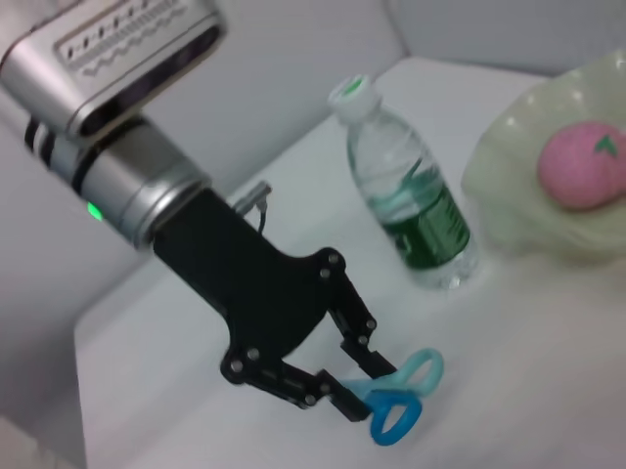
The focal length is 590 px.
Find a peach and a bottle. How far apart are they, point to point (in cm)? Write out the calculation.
Peach: at (586, 164), depth ≈ 42.2 cm
Bottle: at (408, 193), depth ≈ 42.0 cm
Offset in the image plane ≈ 12.7 cm
Depth offset = 42.2 − 42.0 = 0.2 cm
Total distance = √(offset in the image plane² + depth offset²) = √(12.7² + 0.2²) = 12.7 cm
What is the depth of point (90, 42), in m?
0.238
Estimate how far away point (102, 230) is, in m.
0.796
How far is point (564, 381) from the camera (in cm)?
36.5
